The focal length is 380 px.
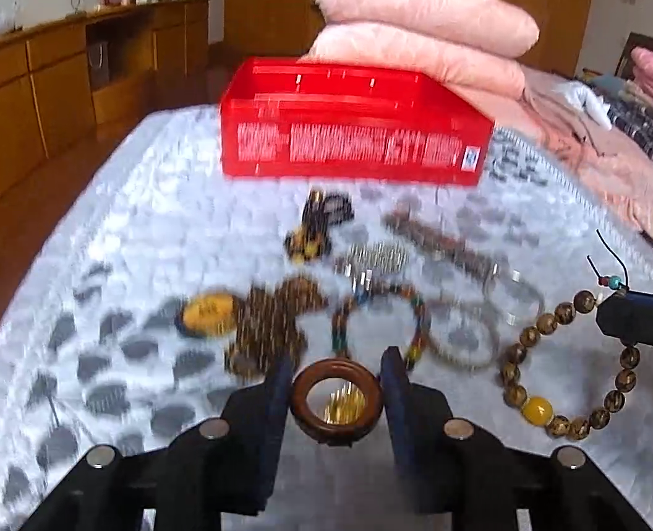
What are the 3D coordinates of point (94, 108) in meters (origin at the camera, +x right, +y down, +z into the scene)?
(-1.165, -0.784, 1.535)

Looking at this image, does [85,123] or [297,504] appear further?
[85,123]

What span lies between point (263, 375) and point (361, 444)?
56mm

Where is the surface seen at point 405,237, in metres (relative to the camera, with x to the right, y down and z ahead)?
(0.058, -0.020, 0.272)

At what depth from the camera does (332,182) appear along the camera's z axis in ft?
1.077

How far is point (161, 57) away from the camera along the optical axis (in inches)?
78.51

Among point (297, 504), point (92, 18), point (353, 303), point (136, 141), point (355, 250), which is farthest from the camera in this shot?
point (92, 18)

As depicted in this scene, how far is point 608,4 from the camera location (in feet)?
6.502

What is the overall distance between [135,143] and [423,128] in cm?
30.8

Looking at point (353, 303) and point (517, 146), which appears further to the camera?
point (517, 146)

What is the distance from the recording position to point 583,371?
18.3 cm

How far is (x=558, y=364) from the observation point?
0.616 ft

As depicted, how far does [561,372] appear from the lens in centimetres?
18.4

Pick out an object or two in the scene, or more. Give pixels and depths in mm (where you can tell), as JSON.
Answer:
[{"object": "brown wooden ring", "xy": [336, 401]}, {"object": "multicoloured bead bracelet", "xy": [381, 319]}, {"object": "brown bead bracelet", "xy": [570, 362]}, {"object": "yellow oval pendant", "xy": [205, 316], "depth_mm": 192}, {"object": "bed", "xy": [100, 208], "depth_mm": 275}, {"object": "red box", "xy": [354, 133], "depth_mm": 304}]

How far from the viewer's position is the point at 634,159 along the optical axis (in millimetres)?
792

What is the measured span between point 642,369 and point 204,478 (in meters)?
0.262

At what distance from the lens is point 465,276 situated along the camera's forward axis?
9.62 inches

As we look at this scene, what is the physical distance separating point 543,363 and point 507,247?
0.369 ft
